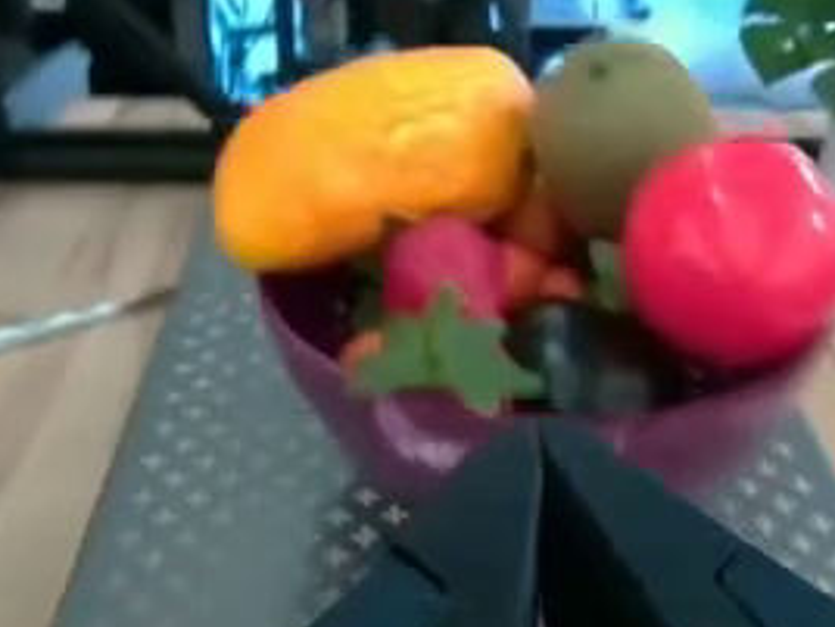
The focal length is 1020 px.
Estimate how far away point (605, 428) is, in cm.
19.9
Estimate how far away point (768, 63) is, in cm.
69.0
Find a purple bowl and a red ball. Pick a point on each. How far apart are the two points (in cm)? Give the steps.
Purple bowl: at (406, 432), depth: about 20.7 cm
Red ball: at (736, 232), depth: about 22.6 cm
Gap across the image: about 8.4 cm
Depth gap = 22.6 - 20.7 = 1.9 cm
Total distance = sqrt(gap across the image^2 + depth gap^2) = sqrt(8.4^2 + 1.9^2) = 8.6 cm
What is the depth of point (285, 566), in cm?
26.6
